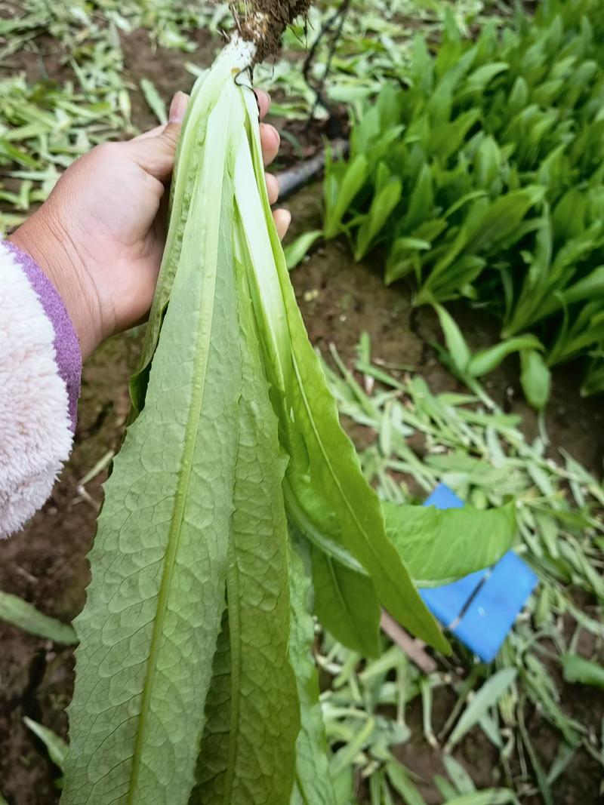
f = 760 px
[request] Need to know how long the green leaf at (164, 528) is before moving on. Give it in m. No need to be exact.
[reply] 0.34 metres.
